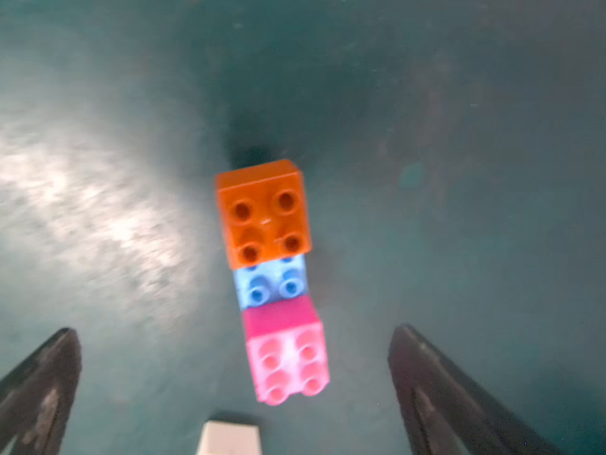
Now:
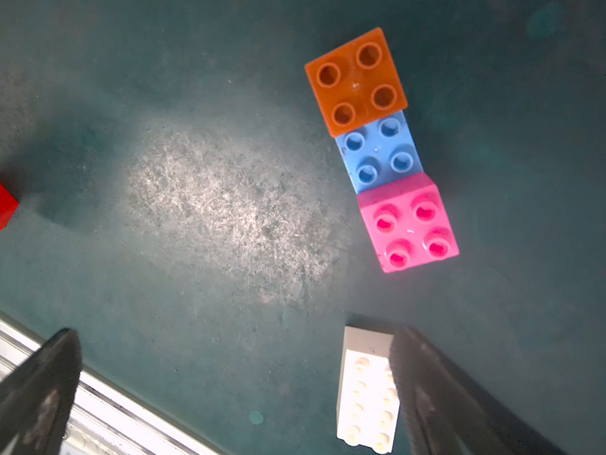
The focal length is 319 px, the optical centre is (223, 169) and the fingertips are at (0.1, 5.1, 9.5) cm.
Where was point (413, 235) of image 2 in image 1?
[294, 371]
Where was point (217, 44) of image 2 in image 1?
[114, 109]
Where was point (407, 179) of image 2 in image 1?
[293, 302]
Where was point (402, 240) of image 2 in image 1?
[283, 373]
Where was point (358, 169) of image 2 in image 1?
[250, 289]
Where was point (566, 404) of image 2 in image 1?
out of view
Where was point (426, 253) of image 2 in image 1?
[302, 387]
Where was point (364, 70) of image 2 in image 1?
[279, 215]
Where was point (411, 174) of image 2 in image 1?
[297, 297]
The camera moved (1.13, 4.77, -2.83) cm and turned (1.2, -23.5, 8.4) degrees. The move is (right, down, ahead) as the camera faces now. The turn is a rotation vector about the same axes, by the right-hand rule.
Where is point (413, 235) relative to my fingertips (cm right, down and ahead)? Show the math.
In image 1: (294, 371)
Lens distortion: small
Corrected for the turn = (294, 371) rotated by (-1.2, 23.5, -8.4) degrees = (498, 403)
Disparity in y = 403 - 235 = 168 px
Pixels from centre = 403 - 169 = 234 px
Depth = (focal length · move down - pixels from centre · move ahead) / disparity = (319 · 4.77 - 234 · (-2.83)) / 168 = (1521.63 - (-662.22)) / 168 = 2183.85 / 168 = 13.0 cm
Right of the camera ≈ 7.7 cm
Down from the camera ≈ 2.5 cm
Offset = (right, down, depth) - fingertips = (7.7, 2.5, 13.0) - (0.1, 5.1, 9.5) = (7.6, -2.6, 3.5) cm
Would the fingertips close on that exact spot? no
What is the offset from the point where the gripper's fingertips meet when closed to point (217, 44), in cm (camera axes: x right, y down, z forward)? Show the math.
In image 1: (114, 109)
Lens distortion: small
Corrected for the turn = (114, 109) rotated by (-1.2, 23.5, -8.4) degrees = (242, 125)
Disparity in y = 125 - 44 = 81 px
Pixels from centre = 125 - 169 = -44 px
Depth = (focal length · move down - pixels from centre · move ahead) / disparity = (319 · 4.77 - (-44) · (-2.83)) / 81 = (1521.63 - 124.52) / 81 = 1397.11 / 81 = 17.2 cm
Right of the camera ≈ -0.3 cm
Down from the camera ≈ -6.3 cm
Offset = (right, down, depth) - fingertips = (-0.3, -6.3, 17.2) - (0.1, 5.1, 9.5) = (-0.4, -11.4, 7.7) cm
Would the fingertips close on that exact spot? no
